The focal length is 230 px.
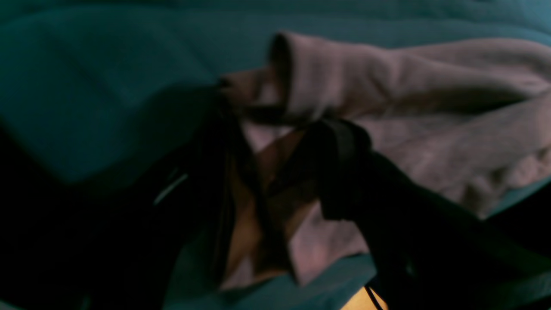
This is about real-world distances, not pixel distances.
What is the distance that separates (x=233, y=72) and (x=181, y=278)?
0.340ft

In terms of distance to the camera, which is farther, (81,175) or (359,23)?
(359,23)

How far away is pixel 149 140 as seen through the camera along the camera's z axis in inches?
4.06

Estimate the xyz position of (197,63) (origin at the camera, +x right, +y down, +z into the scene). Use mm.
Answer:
(-37, -42, 104)

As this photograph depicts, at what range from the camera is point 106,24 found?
0.296 feet

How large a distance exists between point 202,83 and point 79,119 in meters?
0.051

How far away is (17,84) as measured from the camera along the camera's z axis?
0.276 ft

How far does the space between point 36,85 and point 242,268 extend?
0.113 m

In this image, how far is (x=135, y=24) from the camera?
0.307ft

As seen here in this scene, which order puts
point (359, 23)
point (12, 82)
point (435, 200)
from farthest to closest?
point (359, 23) → point (12, 82) → point (435, 200)

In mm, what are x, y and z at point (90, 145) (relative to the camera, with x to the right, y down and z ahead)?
(-79, -5, 96)

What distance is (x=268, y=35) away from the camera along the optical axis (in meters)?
0.110

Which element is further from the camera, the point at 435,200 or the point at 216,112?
the point at 216,112

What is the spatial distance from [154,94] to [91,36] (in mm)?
29

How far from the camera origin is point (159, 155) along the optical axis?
10.6 centimetres

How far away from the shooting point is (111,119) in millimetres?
97

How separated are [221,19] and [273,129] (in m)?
0.054

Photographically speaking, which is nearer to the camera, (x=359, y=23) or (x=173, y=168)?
(x=173, y=168)

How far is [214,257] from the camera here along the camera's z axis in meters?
0.112

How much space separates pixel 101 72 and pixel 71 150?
0.034 m

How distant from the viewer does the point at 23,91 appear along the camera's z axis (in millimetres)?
85

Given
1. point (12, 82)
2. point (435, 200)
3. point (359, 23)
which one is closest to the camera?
point (435, 200)

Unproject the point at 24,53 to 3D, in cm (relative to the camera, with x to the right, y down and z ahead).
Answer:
(-9.4, -3.8, 8.3)
